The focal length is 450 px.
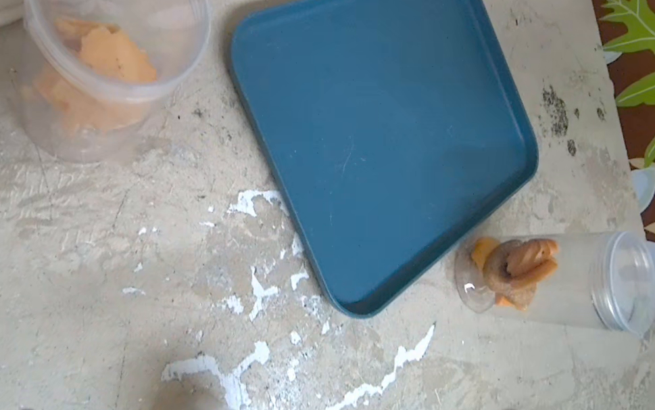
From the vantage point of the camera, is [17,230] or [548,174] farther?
[548,174]

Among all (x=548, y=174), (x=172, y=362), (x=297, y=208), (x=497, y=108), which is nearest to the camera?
(x=172, y=362)

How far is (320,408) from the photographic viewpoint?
1.045 ft

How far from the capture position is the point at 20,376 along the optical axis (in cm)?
21.2

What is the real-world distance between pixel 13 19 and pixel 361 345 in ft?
0.981

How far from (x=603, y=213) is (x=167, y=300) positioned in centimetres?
53.8

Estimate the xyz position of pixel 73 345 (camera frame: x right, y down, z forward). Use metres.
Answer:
(-0.136, 0.070, 0.229)

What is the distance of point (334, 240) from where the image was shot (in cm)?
34.0

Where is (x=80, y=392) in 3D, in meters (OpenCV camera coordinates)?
(-0.131, 0.093, 0.228)

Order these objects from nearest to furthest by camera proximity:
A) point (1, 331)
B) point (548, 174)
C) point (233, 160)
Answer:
point (1, 331)
point (233, 160)
point (548, 174)

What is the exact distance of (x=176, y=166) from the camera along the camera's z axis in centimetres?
27.5

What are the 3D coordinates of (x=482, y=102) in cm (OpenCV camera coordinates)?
(14.9, -9.6, 47.2)

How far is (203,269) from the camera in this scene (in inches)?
10.95

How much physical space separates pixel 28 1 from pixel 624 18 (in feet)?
2.618

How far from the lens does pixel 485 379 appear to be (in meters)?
0.425

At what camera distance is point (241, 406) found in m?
0.284

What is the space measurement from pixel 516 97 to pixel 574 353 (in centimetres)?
25.5

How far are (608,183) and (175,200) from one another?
558 mm

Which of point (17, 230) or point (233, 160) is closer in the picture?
point (17, 230)

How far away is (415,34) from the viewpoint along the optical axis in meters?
0.425

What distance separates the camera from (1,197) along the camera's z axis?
0.704 ft

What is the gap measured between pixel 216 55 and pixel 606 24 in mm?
662

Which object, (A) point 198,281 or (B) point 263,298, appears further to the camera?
(B) point 263,298
